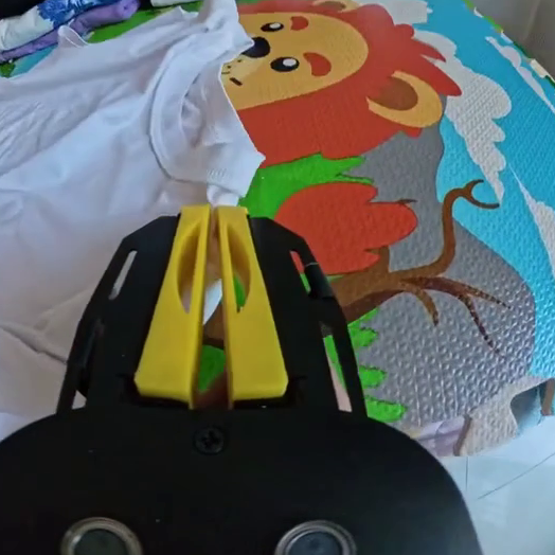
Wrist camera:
Give the depth of pixel (430, 67) relative to the camera. A rough figure will do.
Answer:
0.28 m
For this photo, is pixel (146, 10) or pixel (462, 258) closer to the camera?
Answer:
Pixel (462, 258)
whats closer to the camera pixel (455, 347) or pixel (343, 188)
Answer:
Pixel (455, 347)
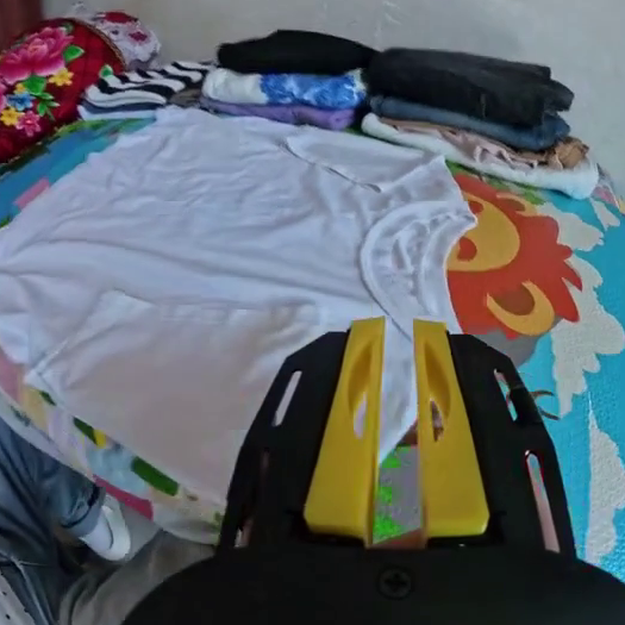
Give the depth of pixel (320, 210) relative to the camera. A rough figure will do.
Answer:
0.45 m
For this photo, is pixel (568, 49) or pixel (307, 612) closer to the camera?
Answer:
Pixel (307, 612)
whats closer to the camera pixel (523, 230) or pixel (273, 298)
Answer:
Pixel (273, 298)
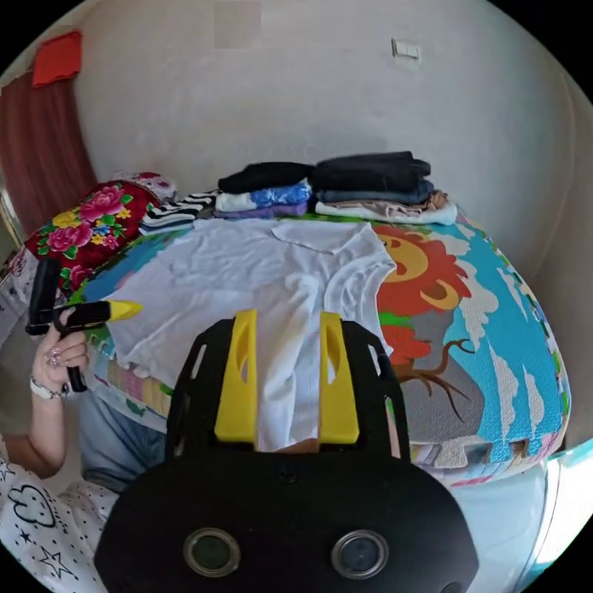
Give the depth of pixel (330, 160) relative to the camera. A rough figure will do.
Answer:
0.77 m
For this photo, is pixel (134, 392) or pixel (126, 224) closer to the camera?
Answer:
Pixel (134, 392)
whats closer to the camera pixel (147, 451) or pixel (233, 425)
Answer:
Pixel (233, 425)
